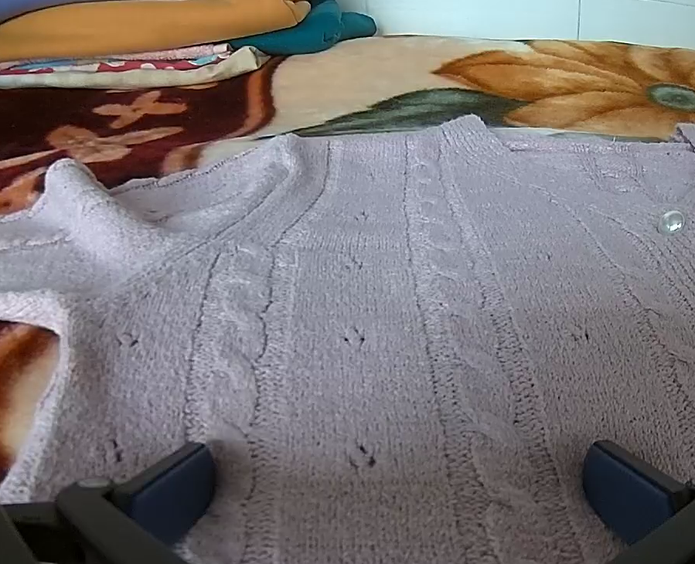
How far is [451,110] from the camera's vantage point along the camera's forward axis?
20.14 inches

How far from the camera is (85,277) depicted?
23.3 centimetres

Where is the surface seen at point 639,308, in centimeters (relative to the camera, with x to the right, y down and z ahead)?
(10.1, 0.8, 18.0)

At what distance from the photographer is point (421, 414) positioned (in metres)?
0.149

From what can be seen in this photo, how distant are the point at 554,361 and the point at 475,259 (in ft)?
0.220

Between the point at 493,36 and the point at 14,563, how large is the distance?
2.999 ft

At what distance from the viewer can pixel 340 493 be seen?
0.130m

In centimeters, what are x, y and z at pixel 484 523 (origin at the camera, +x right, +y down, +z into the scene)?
(3.0, 5.4, 11.8)

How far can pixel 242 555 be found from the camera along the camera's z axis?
0.116 metres

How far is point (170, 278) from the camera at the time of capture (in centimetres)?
21.7

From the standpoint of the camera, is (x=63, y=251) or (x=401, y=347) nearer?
(x=401, y=347)

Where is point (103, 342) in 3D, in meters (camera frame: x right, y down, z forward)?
(-0.083, 0.019, 0.181)

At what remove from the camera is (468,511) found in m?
0.122

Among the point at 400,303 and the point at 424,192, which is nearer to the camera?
the point at 400,303

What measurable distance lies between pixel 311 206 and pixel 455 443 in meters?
0.164

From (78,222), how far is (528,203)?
0.223 metres

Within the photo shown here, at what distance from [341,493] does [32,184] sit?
35.5 centimetres

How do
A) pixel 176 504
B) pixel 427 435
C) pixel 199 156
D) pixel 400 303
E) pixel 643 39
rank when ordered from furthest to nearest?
1. pixel 643 39
2. pixel 199 156
3. pixel 400 303
4. pixel 427 435
5. pixel 176 504

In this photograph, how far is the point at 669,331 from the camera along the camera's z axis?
0.169m

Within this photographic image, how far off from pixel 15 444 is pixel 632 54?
73.6 centimetres

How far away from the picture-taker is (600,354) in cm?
16.4

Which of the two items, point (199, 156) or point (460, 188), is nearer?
point (460, 188)

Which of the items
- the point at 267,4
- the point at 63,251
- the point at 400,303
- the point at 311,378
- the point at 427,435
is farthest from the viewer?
the point at 267,4
